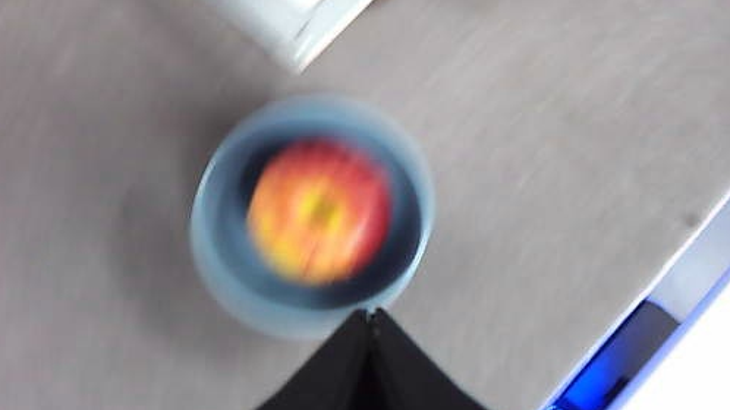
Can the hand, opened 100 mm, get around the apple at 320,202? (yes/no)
yes
